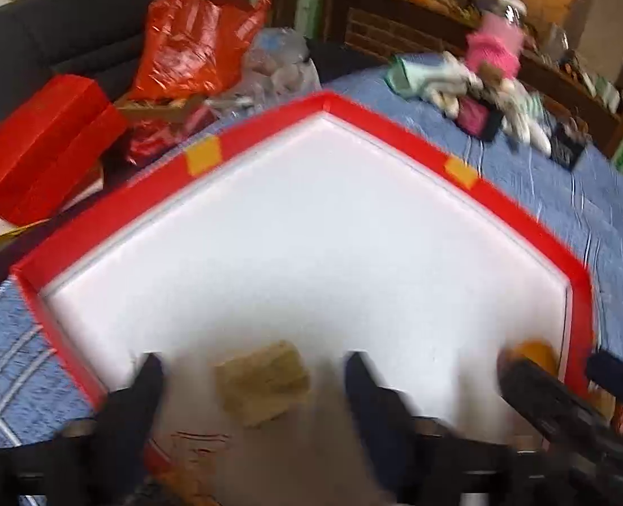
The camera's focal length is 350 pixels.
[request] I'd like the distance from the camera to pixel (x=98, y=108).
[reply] It's 20.8 in away.
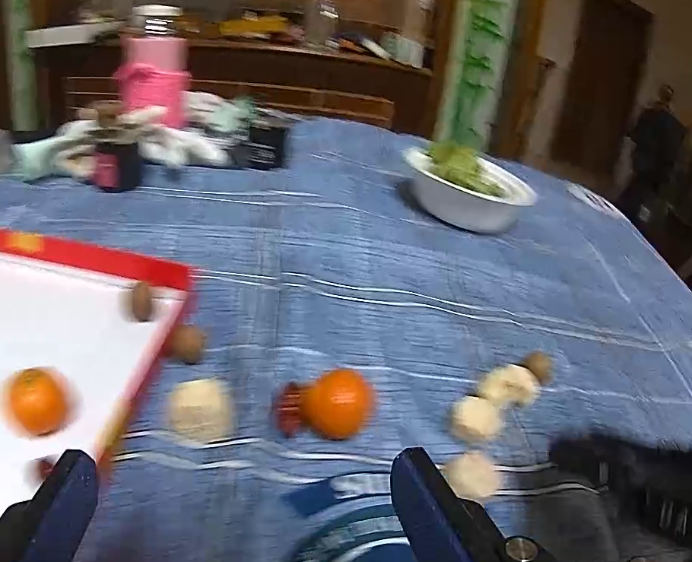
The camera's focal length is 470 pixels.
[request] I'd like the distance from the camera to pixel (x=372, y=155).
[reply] It's 24.5 in away.
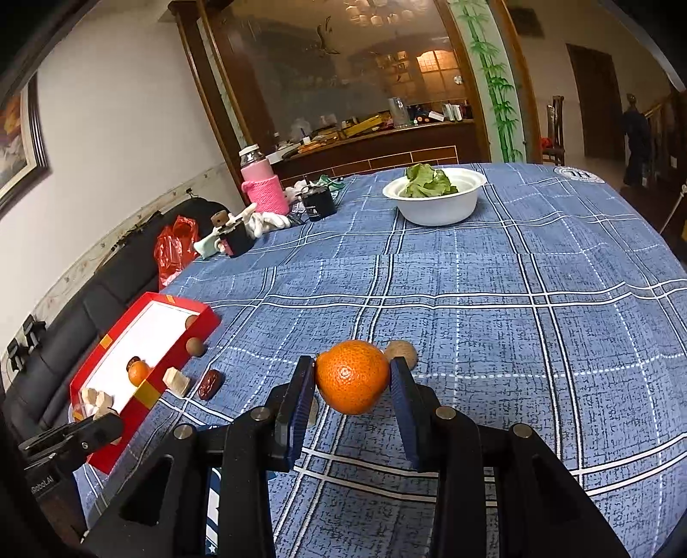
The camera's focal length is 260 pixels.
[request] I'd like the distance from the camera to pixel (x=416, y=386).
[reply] It's 3.6 in away.
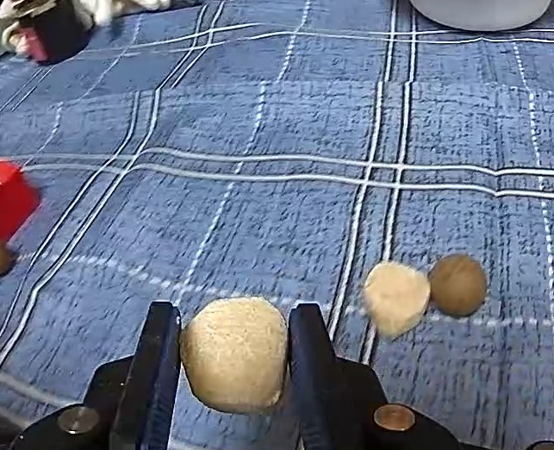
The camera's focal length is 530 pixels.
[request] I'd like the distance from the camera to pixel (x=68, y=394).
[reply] It's 7.7 in away.
